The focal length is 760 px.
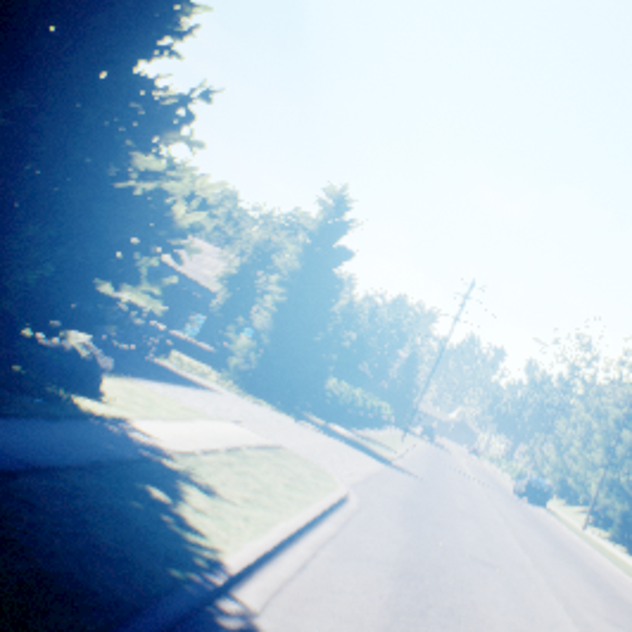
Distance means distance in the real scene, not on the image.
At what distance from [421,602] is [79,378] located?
306 inches

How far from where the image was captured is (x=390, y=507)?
16748 mm

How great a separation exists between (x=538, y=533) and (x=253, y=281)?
67.2 ft

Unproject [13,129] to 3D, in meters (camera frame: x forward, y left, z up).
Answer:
(11.79, 4.12, 2.73)

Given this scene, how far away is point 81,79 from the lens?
10372mm

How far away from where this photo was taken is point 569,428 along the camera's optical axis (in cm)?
6924

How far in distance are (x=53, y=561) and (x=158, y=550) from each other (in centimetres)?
129

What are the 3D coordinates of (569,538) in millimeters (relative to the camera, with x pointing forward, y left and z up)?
(32391, -10962, -9465)

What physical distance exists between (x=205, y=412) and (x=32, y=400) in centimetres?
792

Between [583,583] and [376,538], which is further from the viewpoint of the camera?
[583,583]

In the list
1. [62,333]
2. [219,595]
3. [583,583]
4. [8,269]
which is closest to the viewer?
[219,595]

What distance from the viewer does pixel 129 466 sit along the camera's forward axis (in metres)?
9.64

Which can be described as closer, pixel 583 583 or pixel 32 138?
pixel 32 138

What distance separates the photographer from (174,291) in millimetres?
62900

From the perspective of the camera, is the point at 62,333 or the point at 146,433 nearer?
the point at 146,433

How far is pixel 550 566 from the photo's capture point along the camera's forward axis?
18744mm

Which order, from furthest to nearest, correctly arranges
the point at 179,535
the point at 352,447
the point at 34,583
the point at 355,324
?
1. the point at 355,324
2. the point at 352,447
3. the point at 179,535
4. the point at 34,583

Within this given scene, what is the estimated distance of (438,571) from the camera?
11.9m

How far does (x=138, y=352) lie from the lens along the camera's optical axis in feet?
91.4

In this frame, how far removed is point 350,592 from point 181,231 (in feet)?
18.4

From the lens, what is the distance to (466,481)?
135 ft

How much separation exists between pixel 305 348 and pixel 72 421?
79.1 feet

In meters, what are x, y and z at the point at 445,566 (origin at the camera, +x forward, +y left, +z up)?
(12.61, -2.18, -3.96)
